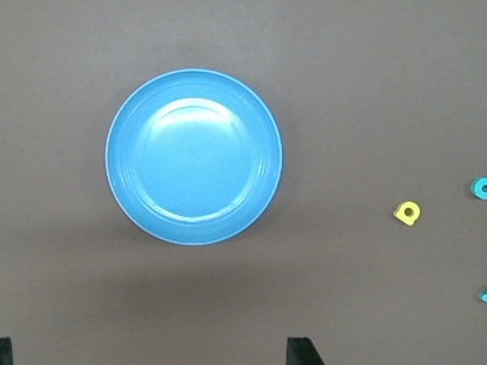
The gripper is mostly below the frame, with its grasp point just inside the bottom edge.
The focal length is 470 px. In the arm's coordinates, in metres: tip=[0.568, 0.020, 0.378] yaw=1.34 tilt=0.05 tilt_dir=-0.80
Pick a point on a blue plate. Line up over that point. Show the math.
Blue plate: pixel (194, 174)
Going straight down, the gripper lands at: (179, 184)
Offset right in the picture ≈ 0.017 m
Offset up in the picture ≈ 0.011 m
Picture right, in the arm's axes = (cos(yaw), sin(yaw)) = (cos(1.34), sin(1.34)) = (0.229, 0.973)
Picture up, in the arm's axes = (-sin(yaw), cos(yaw)) = (-0.973, 0.229)
Move = offset right * picture right + offset up * picture up = 0.017 * (0.229, 0.973) + 0.011 * (-0.973, 0.229) = (-0.007, 0.019) m
New position = tip + move = (0.568, 0.020) + (-0.007, 0.019) = (0.561, 0.039) m
Distance to move = sqrt((-0.007)^2 + 0.019^2) = 0.02025 m
Lined up before moving (within 0.02 m)? 0.02025 >= 0.02, so no
